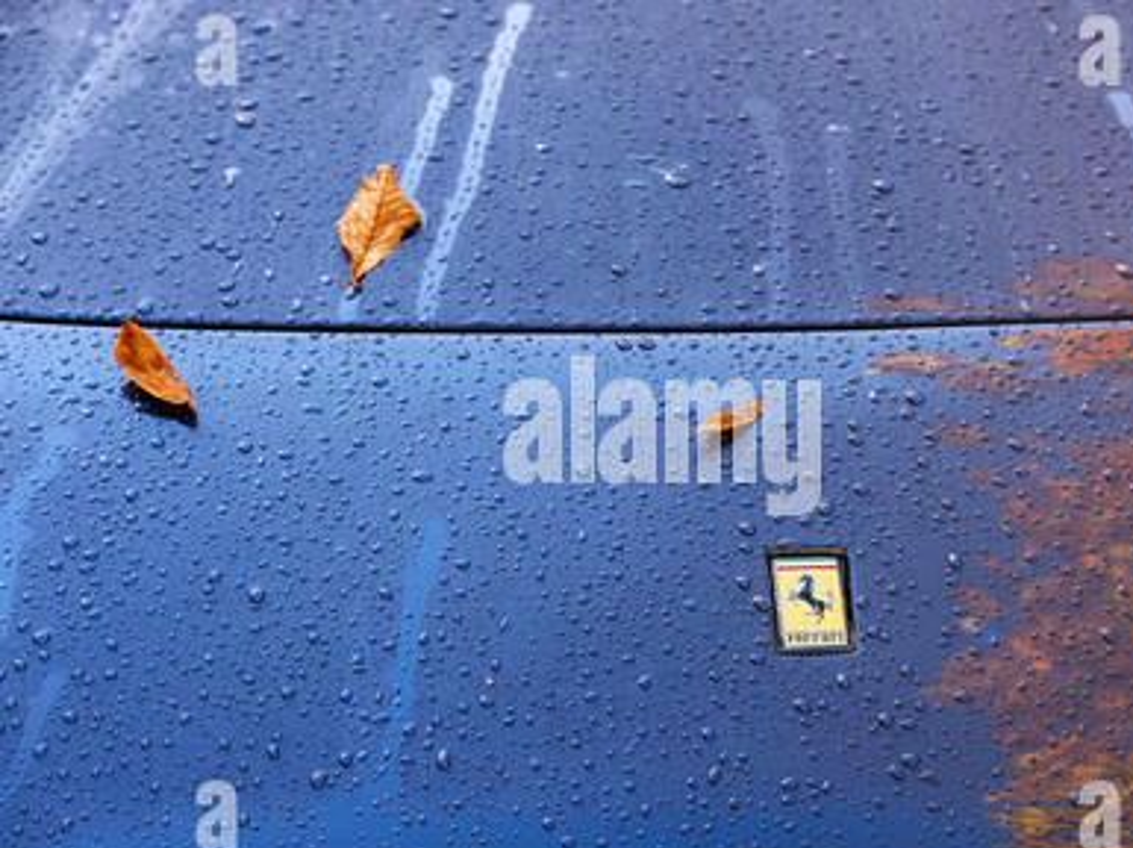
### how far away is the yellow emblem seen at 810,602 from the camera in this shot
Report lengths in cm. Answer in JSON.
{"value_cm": 115.7}

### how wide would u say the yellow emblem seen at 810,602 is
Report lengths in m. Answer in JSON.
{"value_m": 0.049}

